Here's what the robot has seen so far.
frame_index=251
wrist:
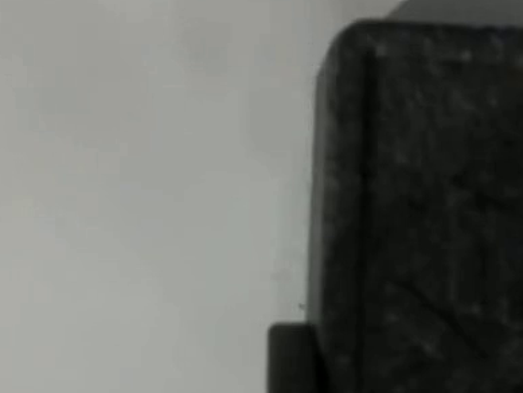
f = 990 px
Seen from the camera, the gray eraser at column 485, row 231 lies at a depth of 15.0 centimetres.
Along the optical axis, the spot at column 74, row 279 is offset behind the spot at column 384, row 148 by 4.0 centimetres.
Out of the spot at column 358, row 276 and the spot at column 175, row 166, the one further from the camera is the spot at column 175, row 166.
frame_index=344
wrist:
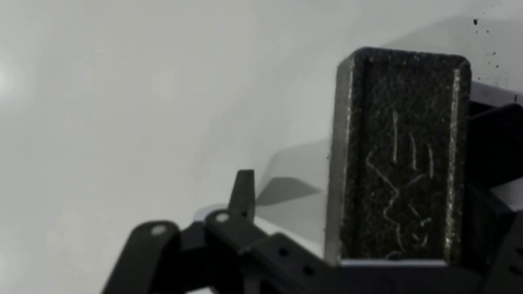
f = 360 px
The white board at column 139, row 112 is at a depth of 16.3 centimetres.
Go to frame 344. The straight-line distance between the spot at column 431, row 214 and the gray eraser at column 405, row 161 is 2.3 centimetres.
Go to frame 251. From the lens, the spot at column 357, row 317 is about 14.8 centimetres away.
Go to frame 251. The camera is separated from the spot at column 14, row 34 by 18.9 centimetres.
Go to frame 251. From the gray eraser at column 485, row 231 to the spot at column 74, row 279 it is 8.2 centimetres.
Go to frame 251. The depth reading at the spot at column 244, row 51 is 18.6 centimetres.
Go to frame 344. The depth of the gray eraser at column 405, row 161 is 13.9 centimetres.
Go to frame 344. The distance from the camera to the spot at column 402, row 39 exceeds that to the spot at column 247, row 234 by 6.3 centimetres.
